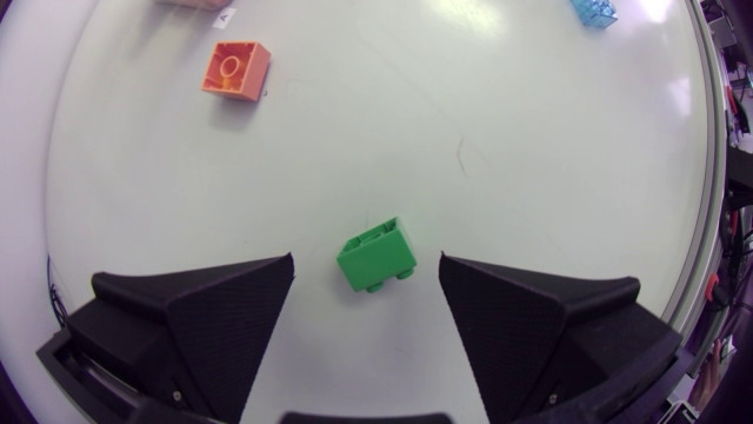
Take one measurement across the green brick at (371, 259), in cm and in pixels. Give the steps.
Actual span ≈ 3.2 cm
Edge pixels: (343, 273), (407, 244)
Span in the image = √((407 - 343)² + (273 - 244)²) = 70 px
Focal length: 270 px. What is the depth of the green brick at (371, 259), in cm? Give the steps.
Depth = focal length × actual span / span in the image = 270 × 3.2 / 70 = 12.3 cm
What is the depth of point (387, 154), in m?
0.142
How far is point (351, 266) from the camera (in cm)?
11.6
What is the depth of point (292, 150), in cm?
14.7
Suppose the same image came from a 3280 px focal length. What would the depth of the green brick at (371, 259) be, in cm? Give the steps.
Depth = focal length × actual span / span in the image = 3280 × 3.2 / 70 = 149.9 cm
